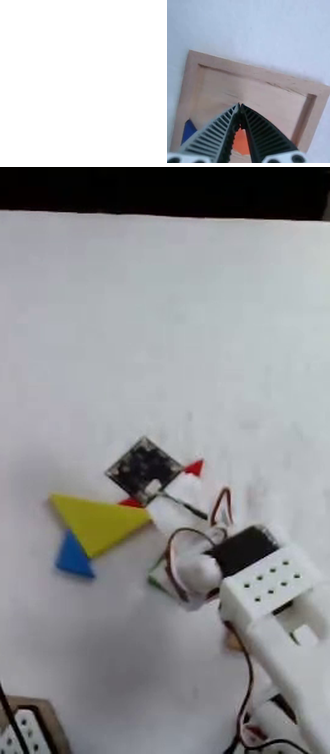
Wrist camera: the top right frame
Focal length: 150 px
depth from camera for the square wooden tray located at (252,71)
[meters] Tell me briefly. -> Around 0.131 m.
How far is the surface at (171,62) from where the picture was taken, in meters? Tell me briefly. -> Depth: 0.134 m.
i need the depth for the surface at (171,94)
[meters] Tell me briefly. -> The camera is 0.139 m from the surface at (171,94).
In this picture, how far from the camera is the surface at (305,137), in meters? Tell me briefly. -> 0.139 m or so.
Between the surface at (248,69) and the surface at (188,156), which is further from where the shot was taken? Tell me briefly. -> It's the surface at (248,69).
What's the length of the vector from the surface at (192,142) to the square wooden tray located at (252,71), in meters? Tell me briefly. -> Close to 0.071 m.
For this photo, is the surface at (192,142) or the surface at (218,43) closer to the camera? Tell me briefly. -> The surface at (192,142) is nearer.
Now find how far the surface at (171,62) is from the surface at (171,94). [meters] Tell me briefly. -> Roughly 0.029 m in a straight line.
